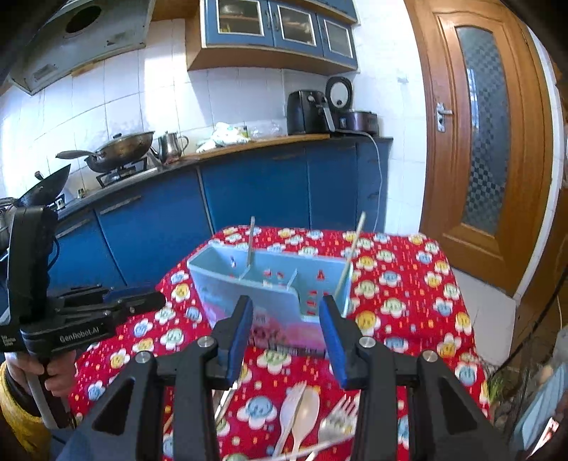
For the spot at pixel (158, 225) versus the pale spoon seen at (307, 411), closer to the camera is the pale spoon seen at (307, 411).
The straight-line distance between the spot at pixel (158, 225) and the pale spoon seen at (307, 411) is sixty-eight centimetres.
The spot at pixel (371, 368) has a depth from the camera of six centimetres.
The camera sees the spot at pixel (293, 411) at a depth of seventeen centimetres.
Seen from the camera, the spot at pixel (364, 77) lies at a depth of one hundred twelve centimetres.
